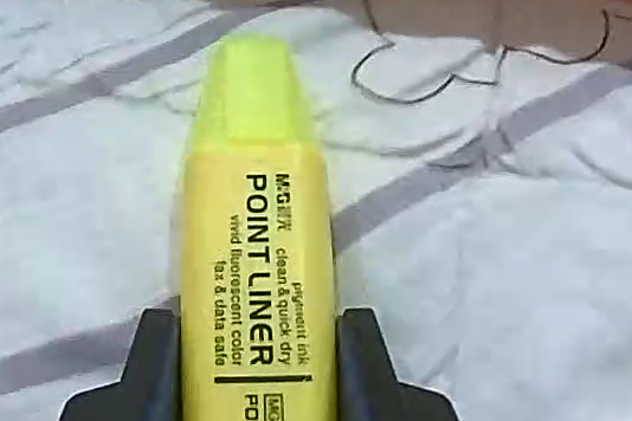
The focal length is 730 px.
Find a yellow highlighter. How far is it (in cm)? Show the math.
Pixel: (259, 335)
Edge pixels: (180, 318), (337, 317)
Size in the image = sqrt((337 - 180)**2 + (318 - 317)**2) = 157 px
Real size ~ 2.4 cm
Distance = focal length * real size / size in the image = 730 * 2.4 / 157 = 11.2 cm
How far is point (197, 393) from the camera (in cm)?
10.4
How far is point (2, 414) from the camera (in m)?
0.113
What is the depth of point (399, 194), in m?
0.132
